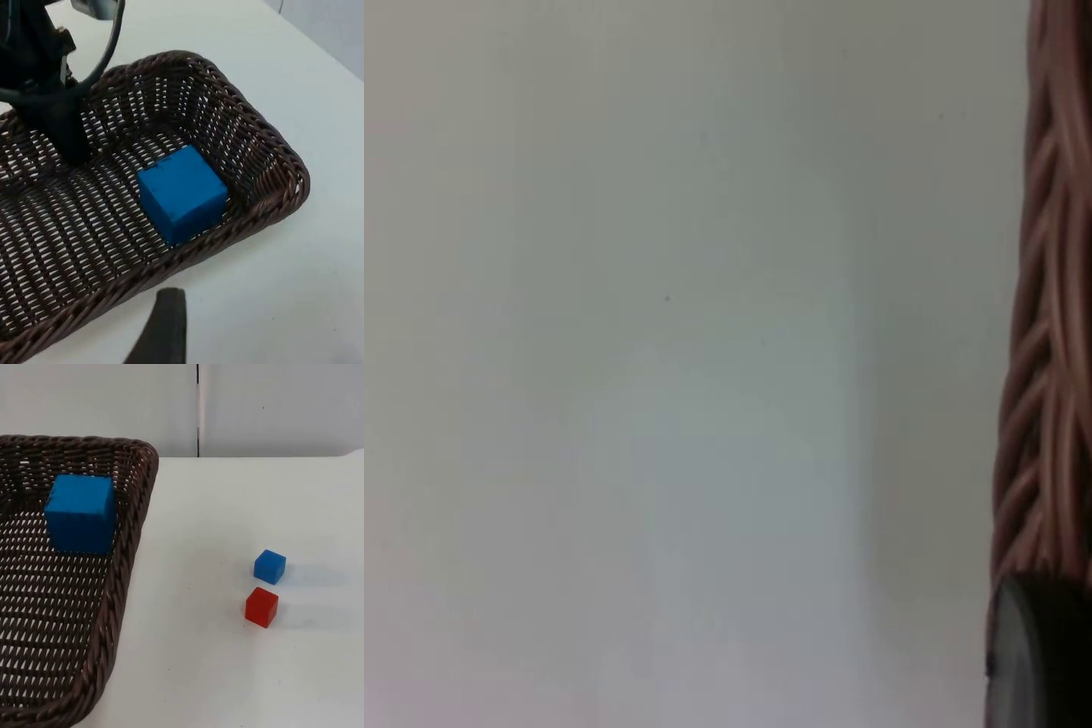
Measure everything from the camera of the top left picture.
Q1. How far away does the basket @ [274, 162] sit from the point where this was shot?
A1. 43.2 centimeters

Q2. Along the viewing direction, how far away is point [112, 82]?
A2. 49.4 centimeters

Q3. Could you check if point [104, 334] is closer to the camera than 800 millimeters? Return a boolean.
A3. true

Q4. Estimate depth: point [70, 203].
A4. 51.7 centimeters

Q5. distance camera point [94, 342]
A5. 45.5 centimeters

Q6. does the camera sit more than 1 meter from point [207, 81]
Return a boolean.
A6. false

